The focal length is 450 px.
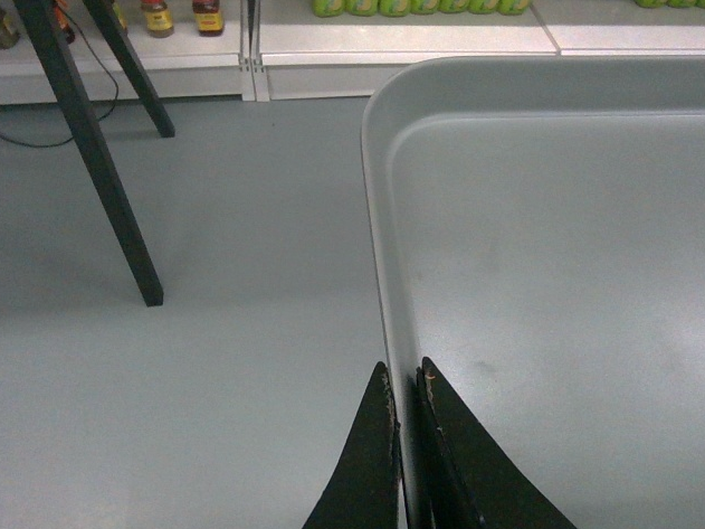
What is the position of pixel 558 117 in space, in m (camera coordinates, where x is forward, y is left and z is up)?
(0.149, -0.069, 0.049)

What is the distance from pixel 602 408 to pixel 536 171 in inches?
2.78

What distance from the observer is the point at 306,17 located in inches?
54.97

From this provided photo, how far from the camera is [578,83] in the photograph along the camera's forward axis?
0.153 m

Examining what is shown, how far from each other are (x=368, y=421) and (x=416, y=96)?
103mm

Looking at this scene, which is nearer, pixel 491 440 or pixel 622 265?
pixel 491 440

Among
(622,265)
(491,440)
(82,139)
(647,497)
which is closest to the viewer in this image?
(491,440)

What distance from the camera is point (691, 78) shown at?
169 mm

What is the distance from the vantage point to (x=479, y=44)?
1.356 metres

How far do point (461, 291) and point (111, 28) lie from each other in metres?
1.120

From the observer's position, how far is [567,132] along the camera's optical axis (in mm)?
145

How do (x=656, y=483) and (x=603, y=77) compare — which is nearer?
(x=656, y=483)

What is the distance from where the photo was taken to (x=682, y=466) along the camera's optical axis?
0.106 m

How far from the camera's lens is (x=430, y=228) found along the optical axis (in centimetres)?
12.6

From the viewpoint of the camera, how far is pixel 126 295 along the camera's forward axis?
1035 mm

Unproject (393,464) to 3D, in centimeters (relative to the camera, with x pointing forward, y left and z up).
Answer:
(6.9, -0.6, -3.1)

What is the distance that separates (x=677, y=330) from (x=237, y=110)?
4.776ft
